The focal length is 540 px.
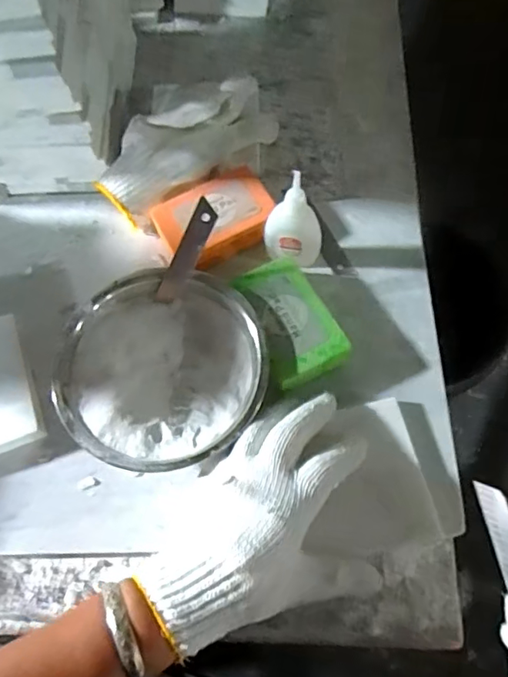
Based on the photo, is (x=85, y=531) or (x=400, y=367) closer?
(x=85, y=531)

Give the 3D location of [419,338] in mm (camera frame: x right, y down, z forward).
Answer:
(131, 0, 429)

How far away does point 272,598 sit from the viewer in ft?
1.06

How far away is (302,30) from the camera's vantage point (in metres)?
0.57

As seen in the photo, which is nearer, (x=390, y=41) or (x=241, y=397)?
(x=241, y=397)

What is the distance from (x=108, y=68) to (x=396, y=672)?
3.481ft

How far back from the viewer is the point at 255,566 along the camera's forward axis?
1.035 feet

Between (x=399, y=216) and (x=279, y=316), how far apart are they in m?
0.15

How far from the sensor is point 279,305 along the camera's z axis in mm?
411

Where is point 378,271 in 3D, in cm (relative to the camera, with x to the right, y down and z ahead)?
(10.4, -5.6, 45.3)

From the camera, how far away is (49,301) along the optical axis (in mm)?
452

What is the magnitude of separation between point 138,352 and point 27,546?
0.16m

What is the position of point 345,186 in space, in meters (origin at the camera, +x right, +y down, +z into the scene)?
(0.085, -0.140, 0.502)

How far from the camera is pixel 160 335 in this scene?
0.41 m

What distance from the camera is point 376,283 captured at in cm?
44.5

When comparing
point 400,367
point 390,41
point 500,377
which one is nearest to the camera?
point 400,367

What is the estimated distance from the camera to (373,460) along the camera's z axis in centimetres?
38.3

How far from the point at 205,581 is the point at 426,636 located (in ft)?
0.54

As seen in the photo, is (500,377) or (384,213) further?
(500,377)

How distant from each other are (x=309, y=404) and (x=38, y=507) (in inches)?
8.24

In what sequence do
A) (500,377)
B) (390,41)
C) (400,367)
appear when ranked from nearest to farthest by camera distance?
(400,367)
(390,41)
(500,377)

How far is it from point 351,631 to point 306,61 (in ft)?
1.70

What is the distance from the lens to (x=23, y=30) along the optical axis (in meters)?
0.34
